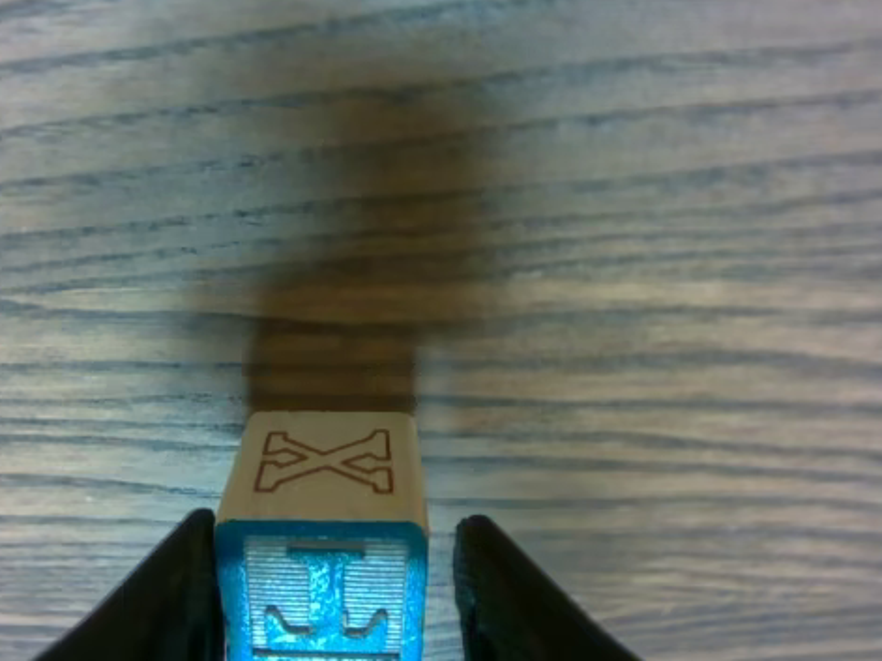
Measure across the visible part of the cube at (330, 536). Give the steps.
True size ≈ 2.9 cm
Edges: (216, 536), (426, 536)
Size in pixels = 426 - 216 = 210 px
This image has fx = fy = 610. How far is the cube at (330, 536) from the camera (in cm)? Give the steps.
Distance from the camera = focal length * true size / size in pixels = 610 * 2.9 / 210 = 8.4 cm
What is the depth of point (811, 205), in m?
0.094
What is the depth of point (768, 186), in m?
0.094
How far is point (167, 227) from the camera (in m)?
0.098
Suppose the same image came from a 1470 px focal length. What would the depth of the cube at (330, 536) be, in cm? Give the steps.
Distance from the camera = focal length * true size / size in pixels = 1470 * 2.9 / 210 = 20.3 cm
